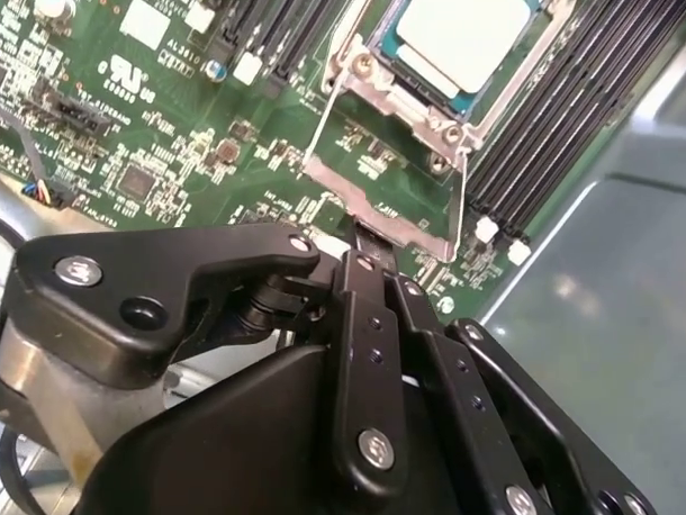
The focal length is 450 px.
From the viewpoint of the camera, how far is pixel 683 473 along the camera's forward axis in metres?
0.12

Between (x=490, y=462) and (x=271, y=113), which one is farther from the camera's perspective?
(x=271, y=113)

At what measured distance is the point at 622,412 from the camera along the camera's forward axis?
0.459ft

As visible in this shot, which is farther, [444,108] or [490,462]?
[444,108]

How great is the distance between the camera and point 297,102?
0.569ft

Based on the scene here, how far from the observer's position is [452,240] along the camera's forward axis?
200mm

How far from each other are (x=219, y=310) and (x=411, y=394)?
1.77 inches

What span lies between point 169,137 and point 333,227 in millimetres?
75

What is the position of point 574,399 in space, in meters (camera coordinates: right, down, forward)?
(0.082, 0.051, 0.157)

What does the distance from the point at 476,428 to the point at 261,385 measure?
0.04 metres

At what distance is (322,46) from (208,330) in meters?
0.12

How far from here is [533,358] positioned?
0.18 metres

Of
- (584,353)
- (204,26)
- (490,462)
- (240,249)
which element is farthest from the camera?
(584,353)

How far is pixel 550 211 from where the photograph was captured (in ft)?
0.67

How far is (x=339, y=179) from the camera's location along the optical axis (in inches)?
7.26

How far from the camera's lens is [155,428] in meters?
0.06

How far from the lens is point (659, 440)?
127mm

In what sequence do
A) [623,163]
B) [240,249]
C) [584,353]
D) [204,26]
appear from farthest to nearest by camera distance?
1. [623,163]
2. [584,353]
3. [204,26]
4. [240,249]

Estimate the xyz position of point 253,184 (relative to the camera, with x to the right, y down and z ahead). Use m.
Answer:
(-0.036, -0.030, 0.182)

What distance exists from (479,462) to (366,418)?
0.066ft

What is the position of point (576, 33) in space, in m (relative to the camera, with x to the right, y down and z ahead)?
(0.097, -0.093, 0.182)

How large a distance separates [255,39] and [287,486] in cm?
14.9

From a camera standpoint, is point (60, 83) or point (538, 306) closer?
point (60, 83)
